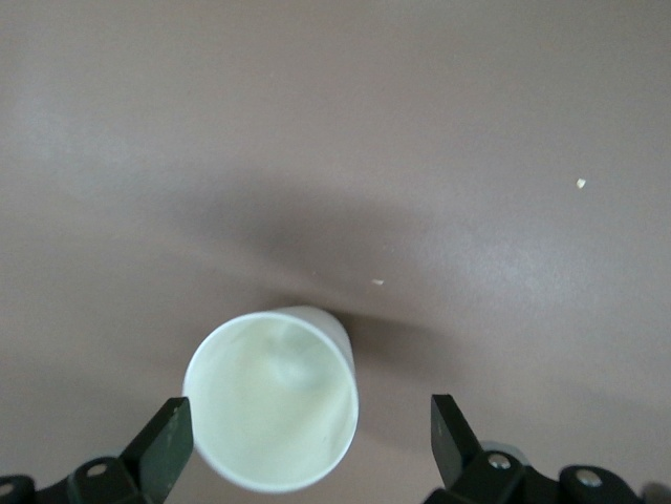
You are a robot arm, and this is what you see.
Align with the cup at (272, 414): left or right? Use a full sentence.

To bring the tool in line with the cup at (272, 414), nudge it left.

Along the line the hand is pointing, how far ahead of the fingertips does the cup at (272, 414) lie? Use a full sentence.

The axial distance from the jaws to the cup at (272, 414) is 0.051 m.

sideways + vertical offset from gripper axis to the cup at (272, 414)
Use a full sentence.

The in-plane displacement from the gripper axis to the cup at (272, 414) amounts to 0.024 m to the left and 0.033 m down.

